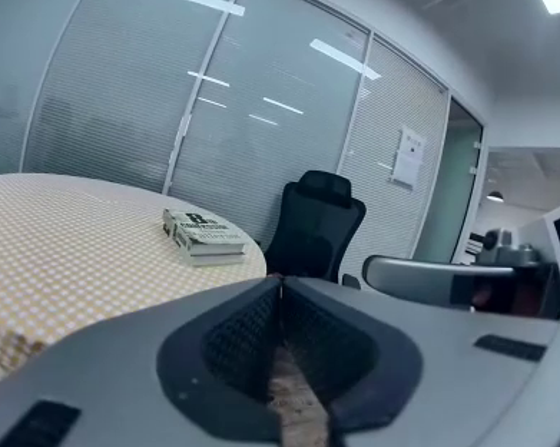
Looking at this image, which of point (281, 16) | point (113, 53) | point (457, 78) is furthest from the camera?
point (457, 78)

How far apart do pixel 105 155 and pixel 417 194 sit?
2463mm

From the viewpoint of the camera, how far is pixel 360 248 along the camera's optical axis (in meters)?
1.758

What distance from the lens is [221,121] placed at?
1187 mm

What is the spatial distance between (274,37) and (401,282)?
5.175 ft

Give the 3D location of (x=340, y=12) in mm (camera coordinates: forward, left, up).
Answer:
(1099, -478, 1544)

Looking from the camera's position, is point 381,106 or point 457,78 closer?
point 381,106

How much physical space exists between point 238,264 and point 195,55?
1.265 meters

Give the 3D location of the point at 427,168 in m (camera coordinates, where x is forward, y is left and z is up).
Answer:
(1.759, -1.389, 0.458)

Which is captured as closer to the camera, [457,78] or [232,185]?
[232,185]

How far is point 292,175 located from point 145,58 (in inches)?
48.51

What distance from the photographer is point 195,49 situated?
0.995 metres

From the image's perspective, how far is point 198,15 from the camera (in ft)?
2.993

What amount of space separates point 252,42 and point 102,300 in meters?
1.506

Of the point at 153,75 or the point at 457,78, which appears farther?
the point at 457,78

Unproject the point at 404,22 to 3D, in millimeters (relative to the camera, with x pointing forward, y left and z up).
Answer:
(1262, -1182, 1750)

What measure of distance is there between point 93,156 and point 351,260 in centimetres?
199.6

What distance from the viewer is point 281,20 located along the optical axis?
1.056 metres

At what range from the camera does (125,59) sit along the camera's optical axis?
2.925ft

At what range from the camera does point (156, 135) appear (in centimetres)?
111.1

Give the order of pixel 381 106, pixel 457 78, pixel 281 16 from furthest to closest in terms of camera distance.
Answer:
pixel 457 78 → pixel 381 106 → pixel 281 16

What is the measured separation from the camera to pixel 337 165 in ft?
4.885

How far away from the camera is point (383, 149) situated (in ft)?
5.112
